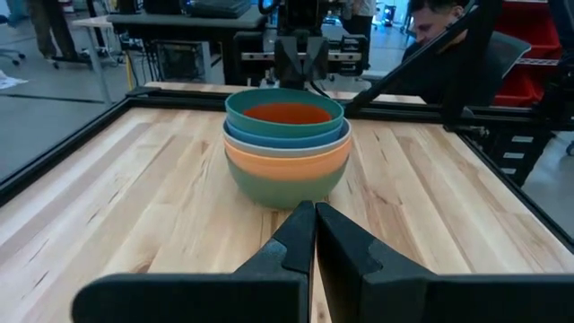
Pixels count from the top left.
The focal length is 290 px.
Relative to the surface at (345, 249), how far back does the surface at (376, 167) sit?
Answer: Roughly 427 millimeters.
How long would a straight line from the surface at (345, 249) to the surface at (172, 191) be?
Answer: Around 395 millimeters, point to point.
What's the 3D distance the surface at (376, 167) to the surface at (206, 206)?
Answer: Around 285 millimeters.
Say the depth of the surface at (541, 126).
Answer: About 647 millimeters.
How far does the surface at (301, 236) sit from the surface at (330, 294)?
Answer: Estimated: 22 millimeters.
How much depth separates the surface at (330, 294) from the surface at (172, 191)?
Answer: It's 336 millimeters deeper.
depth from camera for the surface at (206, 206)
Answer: 394 millimeters, roughly.
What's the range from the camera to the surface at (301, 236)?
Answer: About 76 millimeters from the camera.
